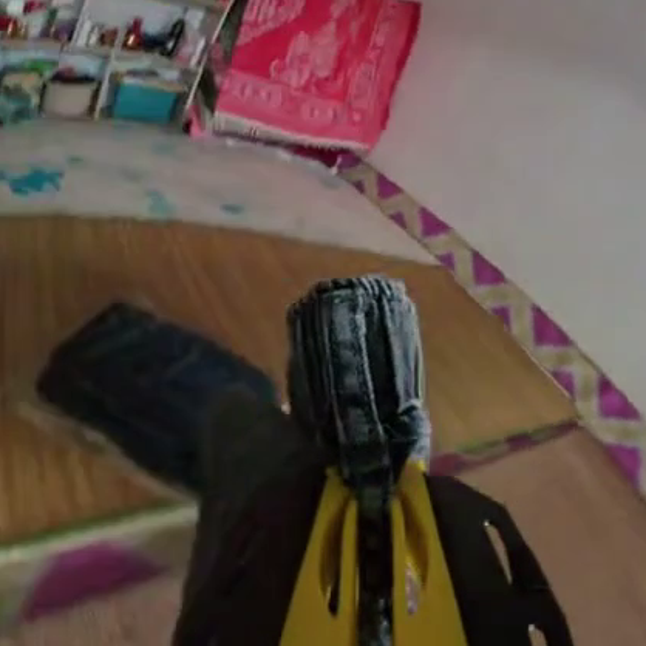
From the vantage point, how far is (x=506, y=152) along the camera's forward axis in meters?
2.019

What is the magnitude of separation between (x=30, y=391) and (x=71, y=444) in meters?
0.135

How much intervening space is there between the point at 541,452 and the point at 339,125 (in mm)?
2182

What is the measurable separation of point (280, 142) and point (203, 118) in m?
0.471

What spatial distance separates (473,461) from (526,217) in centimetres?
134.8

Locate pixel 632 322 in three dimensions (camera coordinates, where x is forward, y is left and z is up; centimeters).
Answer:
(149.9, -121.1, 8.1)

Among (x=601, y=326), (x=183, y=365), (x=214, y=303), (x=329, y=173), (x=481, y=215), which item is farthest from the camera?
(x=329, y=173)

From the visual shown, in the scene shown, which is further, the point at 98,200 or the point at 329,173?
the point at 329,173

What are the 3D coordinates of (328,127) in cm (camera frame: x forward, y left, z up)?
(259.1, -0.4, 117.0)

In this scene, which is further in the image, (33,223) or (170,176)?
(170,176)

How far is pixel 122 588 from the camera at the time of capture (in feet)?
1.642

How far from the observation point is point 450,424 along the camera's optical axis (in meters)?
1.116

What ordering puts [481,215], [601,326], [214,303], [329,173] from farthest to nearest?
[329,173], [481,215], [601,326], [214,303]

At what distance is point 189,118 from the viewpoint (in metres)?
2.472

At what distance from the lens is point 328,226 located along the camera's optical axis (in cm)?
199.4

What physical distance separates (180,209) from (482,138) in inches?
58.75

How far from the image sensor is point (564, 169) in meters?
1.772

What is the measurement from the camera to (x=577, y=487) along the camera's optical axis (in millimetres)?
1138

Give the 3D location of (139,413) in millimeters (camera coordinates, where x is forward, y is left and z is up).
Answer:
(671, 295, -128)

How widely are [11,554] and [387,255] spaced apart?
1780 mm

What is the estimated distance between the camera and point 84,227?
1.234 metres

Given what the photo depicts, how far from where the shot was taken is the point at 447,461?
3.247ft

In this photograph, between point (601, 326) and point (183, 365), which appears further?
point (601, 326)
